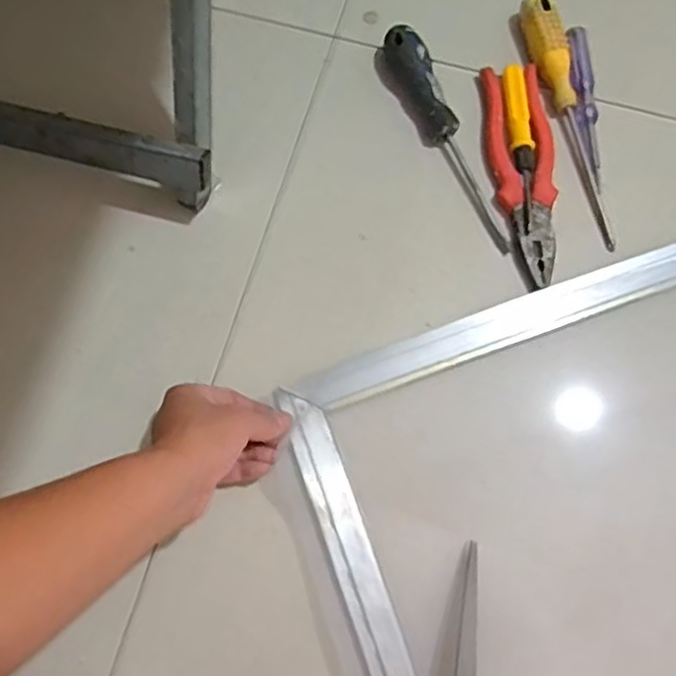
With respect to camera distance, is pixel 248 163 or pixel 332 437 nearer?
pixel 332 437

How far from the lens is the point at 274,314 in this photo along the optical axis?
53.5 cm

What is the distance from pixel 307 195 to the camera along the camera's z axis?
56.7 cm

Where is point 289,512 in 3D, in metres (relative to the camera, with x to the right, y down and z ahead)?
(-0.034, 0.125, 0.489)

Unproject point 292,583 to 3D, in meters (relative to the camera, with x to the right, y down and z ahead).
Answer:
(-0.032, 0.172, 0.481)

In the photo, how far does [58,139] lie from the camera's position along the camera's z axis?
512 mm

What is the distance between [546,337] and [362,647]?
258 mm

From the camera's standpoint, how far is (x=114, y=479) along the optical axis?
36.2 cm

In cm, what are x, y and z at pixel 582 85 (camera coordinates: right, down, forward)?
(20.5, -21.2, 57.5)

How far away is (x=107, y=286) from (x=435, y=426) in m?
0.28

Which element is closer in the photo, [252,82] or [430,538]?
[430,538]

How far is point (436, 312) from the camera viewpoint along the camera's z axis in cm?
53.5

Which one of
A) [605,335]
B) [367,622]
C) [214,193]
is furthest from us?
[214,193]

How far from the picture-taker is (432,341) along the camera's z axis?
52.7cm

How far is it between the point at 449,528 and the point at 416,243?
223 millimetres

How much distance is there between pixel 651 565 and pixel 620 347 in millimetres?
157

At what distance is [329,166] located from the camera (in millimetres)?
574

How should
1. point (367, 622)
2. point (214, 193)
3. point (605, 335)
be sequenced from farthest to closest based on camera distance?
point (214, 193), point (605, 335), point (367, 622)

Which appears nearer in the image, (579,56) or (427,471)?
(427,471)

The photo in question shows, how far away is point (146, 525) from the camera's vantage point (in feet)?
1.20

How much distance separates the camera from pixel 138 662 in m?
0.47

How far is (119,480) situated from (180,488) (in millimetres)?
35

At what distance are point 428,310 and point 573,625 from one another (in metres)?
0.25
